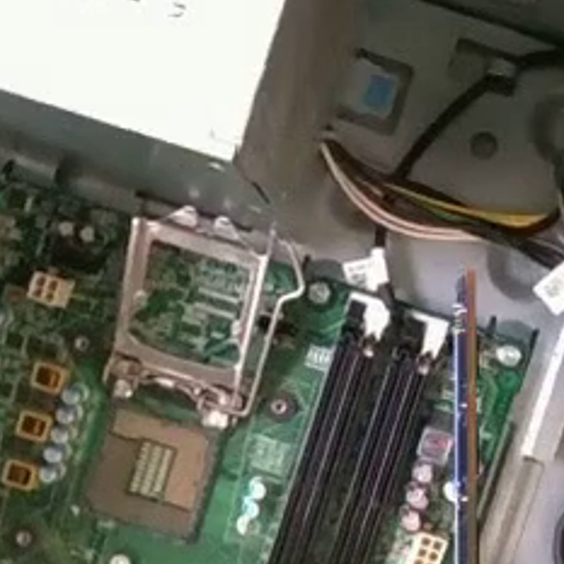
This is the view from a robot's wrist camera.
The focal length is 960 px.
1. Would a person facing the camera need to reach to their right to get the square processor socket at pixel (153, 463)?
yes
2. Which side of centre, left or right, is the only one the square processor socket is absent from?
right
